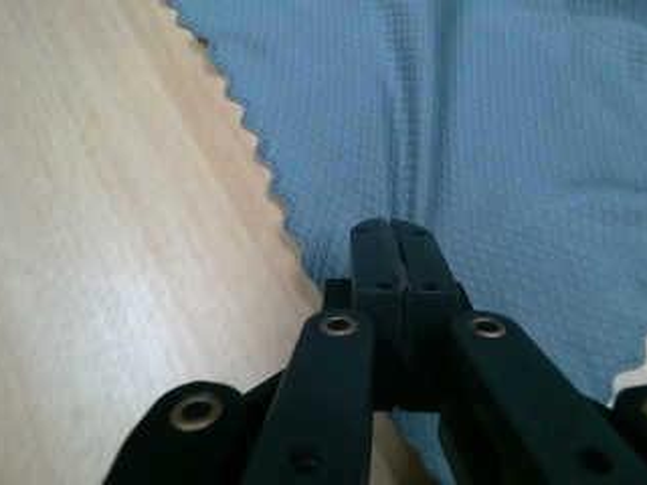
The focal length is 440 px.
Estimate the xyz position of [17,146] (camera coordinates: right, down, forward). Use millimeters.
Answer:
(-90, -28, 134)

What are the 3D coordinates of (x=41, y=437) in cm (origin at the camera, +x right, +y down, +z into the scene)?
(-6.2, 4.3, 10.0)

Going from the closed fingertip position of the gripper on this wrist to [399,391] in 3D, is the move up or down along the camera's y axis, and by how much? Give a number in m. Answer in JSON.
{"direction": "down", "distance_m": 0.021}

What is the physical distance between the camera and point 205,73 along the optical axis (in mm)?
146

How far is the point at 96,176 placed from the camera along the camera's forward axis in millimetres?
129

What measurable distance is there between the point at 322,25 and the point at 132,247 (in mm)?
100

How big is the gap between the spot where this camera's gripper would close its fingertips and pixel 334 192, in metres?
0.024

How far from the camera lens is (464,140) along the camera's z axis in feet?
0.434

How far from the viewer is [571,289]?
0.365ft

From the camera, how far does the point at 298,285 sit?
0.114 m

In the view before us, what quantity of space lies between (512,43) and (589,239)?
7.7 centimetres

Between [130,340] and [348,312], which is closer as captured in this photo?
[348,312]

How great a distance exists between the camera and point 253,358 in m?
0.106

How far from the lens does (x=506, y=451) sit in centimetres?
5.2

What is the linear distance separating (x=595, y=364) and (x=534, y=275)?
0.076 ft

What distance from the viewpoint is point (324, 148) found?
13.2 centimetres

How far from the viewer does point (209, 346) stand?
0.353ft

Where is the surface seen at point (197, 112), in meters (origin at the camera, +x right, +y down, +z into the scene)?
(-0.039, -0.041, 0.139)

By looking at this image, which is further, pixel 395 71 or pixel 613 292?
pixel 395 71

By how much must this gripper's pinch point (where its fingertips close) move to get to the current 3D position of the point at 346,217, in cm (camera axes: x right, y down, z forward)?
(-1.0, -1.3, -0.6)

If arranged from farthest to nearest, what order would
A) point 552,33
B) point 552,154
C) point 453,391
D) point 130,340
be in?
point 552,33, point 552,154, point 130,340, point 453,391

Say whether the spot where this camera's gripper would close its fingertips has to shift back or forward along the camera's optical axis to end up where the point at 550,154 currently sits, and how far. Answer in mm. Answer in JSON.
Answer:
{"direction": "forward", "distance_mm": 18}

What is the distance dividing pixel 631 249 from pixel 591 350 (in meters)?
0.044

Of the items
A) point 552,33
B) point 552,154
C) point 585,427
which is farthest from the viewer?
point 552,33

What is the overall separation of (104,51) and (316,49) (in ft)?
0.233

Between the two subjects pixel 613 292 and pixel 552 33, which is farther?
pixel 552 33

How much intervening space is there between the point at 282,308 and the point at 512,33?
12.6 centimetres
